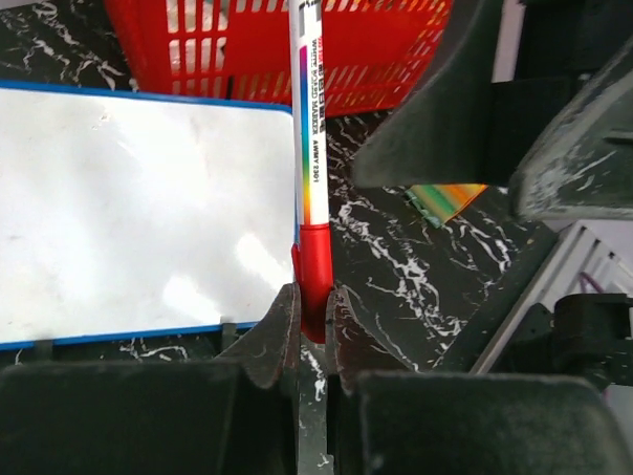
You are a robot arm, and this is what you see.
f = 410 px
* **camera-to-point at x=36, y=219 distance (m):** 0.326
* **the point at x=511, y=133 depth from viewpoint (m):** 0.188
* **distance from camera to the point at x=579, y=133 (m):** 0.106
